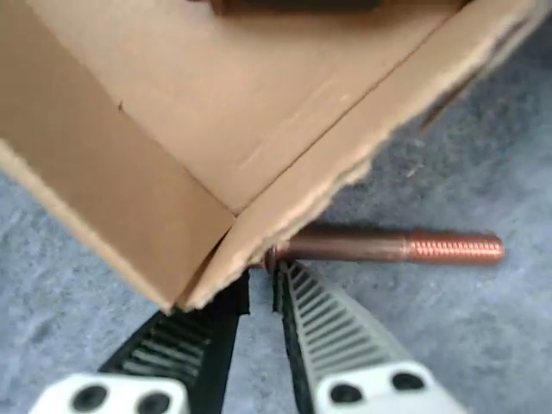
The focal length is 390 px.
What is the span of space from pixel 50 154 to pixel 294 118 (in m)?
0.06

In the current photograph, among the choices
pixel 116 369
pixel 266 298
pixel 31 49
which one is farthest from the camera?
pixel 266 298

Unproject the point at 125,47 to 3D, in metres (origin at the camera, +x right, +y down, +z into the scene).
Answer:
(-0.045, -0.047, 0.117)

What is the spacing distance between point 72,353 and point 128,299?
0.117 ft

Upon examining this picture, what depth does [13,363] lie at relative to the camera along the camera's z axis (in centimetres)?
15.7

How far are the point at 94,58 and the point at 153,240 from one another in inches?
2.64

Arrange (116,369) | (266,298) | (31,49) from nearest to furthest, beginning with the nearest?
(116,369), (31,49), (266,298)

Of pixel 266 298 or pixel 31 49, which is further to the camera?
pixel 266 298

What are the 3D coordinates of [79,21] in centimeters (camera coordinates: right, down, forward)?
(-5.9, -5.5, 11.7)

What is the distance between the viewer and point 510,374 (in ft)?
0.41

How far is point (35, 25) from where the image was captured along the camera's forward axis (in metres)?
0.11

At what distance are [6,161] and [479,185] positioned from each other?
0.12m

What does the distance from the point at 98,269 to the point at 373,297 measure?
9.7 cm

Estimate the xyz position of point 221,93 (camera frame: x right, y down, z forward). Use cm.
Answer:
(-1.6, -3.3, 11.6)

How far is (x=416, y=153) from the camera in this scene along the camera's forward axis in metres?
0.11

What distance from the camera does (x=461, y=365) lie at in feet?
0.42

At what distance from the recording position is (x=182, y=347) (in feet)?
0.29

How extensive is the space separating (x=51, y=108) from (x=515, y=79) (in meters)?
0.12

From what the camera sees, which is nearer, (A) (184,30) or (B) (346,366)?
(B) (346,366)

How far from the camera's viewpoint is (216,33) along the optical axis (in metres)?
0.11

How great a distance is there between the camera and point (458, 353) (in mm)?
127

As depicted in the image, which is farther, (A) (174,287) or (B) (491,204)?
(B) (491,204)

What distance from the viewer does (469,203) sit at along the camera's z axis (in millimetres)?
116
